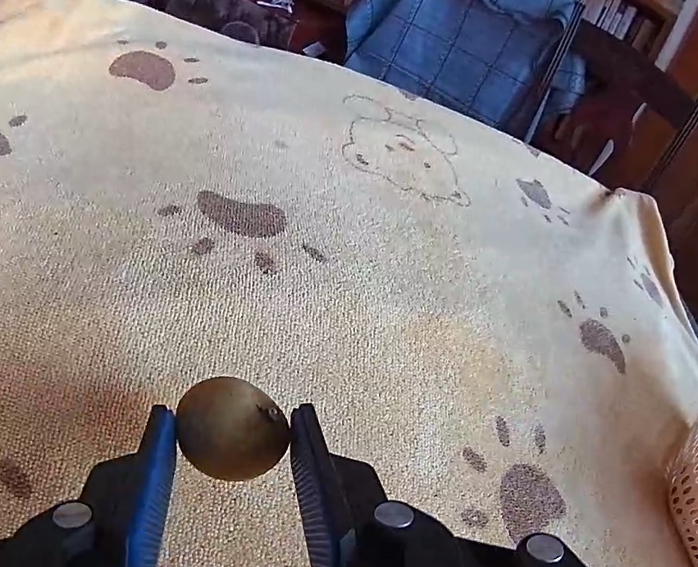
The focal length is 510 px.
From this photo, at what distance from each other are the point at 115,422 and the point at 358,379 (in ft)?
0.301

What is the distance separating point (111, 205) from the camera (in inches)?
7.59

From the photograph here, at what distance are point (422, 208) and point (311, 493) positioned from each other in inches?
9.24

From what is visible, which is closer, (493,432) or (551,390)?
(493,432)

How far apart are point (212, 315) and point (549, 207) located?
0.339 m

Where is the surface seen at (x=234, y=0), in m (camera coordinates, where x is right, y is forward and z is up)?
(-0.306, 1.344, 0.868)

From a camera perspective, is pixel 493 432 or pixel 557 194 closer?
pixel 493 432

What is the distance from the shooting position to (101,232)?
0.181 metres

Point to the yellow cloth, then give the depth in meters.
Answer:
[153,258], 0.182 meters

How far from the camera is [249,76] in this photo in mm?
319

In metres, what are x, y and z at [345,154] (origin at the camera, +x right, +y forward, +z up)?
(0.000, 0.305, 0.079)

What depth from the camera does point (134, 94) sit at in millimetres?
258

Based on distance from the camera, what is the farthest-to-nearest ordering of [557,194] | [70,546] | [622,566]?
[557,194]
[622,566]
[70,546]

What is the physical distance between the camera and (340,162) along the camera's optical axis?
29.7 centimetres

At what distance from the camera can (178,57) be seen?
30.0cm

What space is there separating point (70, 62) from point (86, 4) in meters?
0.064

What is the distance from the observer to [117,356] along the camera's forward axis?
152mm

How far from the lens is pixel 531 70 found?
1.126m
